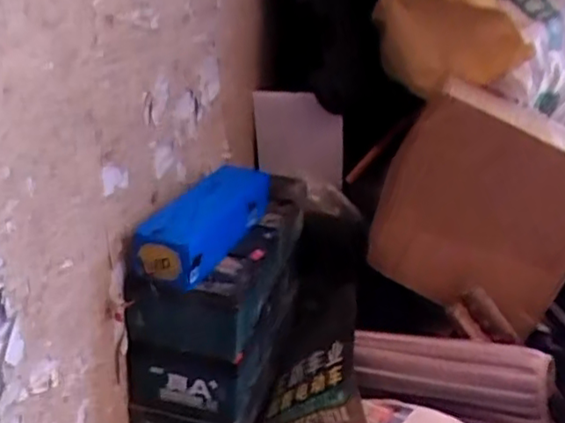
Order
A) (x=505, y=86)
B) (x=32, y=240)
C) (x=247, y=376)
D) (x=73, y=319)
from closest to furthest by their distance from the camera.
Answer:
(x=32, y=240)
(x=73, y=319)
(x=247, y=376)
(x=505, y=86)

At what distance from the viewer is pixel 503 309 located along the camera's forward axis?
3.535ft

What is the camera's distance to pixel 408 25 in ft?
4.013

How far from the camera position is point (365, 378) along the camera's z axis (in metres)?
1.060

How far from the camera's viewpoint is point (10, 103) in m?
0.574

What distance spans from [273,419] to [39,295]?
1.682 feet

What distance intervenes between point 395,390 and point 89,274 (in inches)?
21.61

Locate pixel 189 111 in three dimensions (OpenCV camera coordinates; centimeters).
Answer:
(-15.0, -16.2, 105.6)

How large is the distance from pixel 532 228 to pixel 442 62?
372 mm

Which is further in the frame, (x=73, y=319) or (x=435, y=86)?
(x=435, y=86)

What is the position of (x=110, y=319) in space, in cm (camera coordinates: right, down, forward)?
(-21.5, 13.4, 82.0)

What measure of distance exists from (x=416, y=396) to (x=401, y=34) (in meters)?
0.669

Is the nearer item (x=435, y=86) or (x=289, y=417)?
(x=289, y=417)

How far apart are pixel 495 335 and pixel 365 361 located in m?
0.228

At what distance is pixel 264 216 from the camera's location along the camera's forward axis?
1.035m

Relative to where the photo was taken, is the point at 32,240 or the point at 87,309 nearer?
the point at 32,240

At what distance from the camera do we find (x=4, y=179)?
0.583 meters

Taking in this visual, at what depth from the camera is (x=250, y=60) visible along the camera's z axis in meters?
1.358

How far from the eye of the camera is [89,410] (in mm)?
800

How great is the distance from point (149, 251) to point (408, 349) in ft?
1.536

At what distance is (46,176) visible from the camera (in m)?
0.653

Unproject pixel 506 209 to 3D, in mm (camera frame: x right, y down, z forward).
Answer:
(369, -4, 1076)

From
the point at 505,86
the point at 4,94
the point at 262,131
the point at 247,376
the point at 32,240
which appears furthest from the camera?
the point at 262,131
